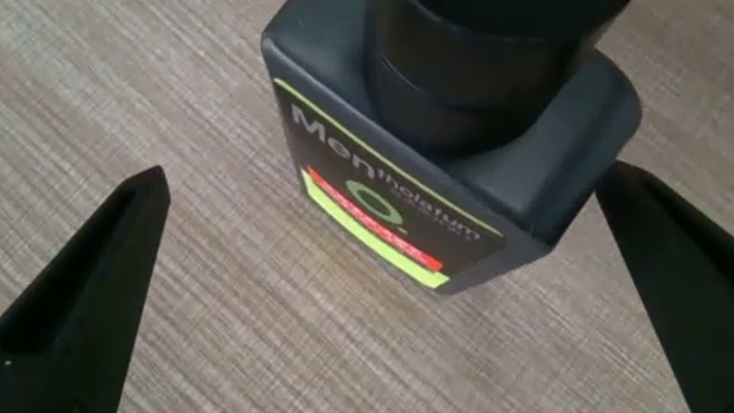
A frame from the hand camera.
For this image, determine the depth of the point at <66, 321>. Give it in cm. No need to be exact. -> 8 centimetres or so.
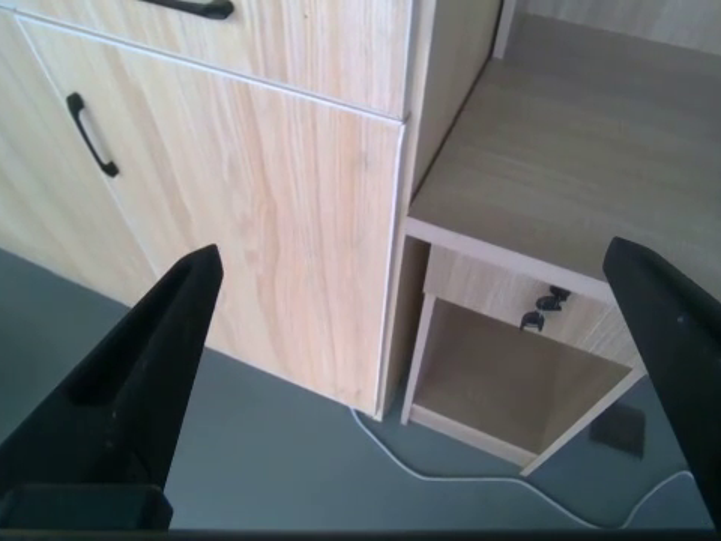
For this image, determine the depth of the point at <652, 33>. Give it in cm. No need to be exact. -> 70 centimetres or so.
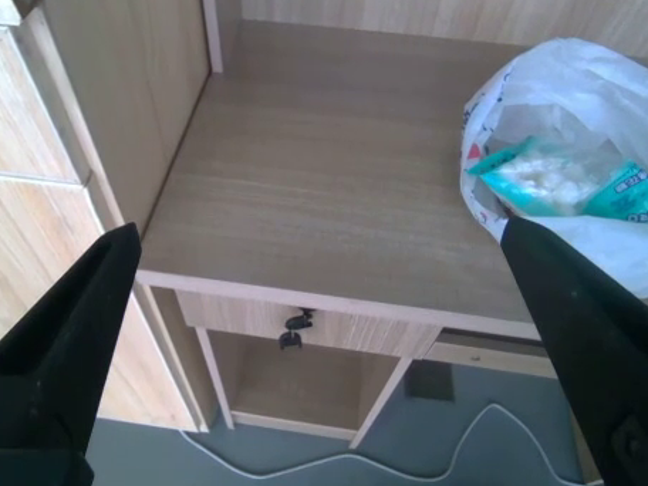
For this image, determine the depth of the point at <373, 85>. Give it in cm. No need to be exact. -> 64 centimetres or so.
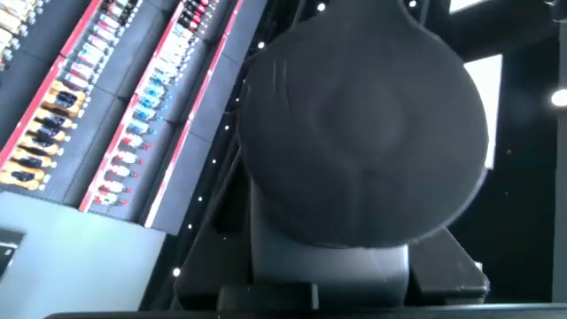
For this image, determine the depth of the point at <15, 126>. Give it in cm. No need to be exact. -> 179 centimetres or so.
